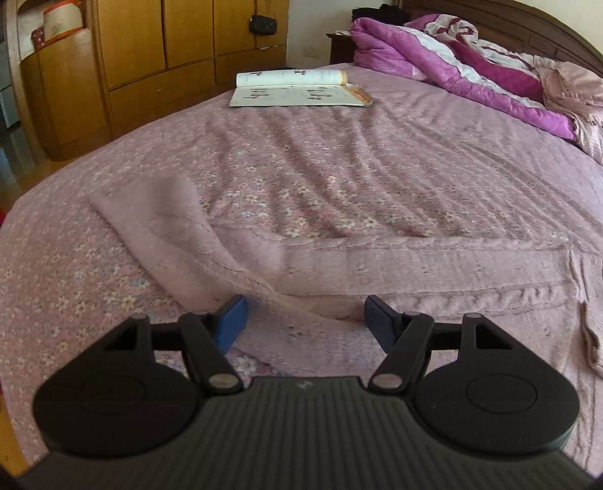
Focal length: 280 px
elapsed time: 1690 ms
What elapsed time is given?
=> The elapsed time given is 1690 ms.
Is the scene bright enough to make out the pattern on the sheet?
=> Yes, the scene is lit well enough to see the small floral pattern on the sheet.
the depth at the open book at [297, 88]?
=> 558 mm
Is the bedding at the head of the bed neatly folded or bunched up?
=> The bedding at the head of the bed is bunched up in a loose pile.
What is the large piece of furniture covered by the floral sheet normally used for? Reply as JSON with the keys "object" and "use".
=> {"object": "bed", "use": "sleeping and resting"}
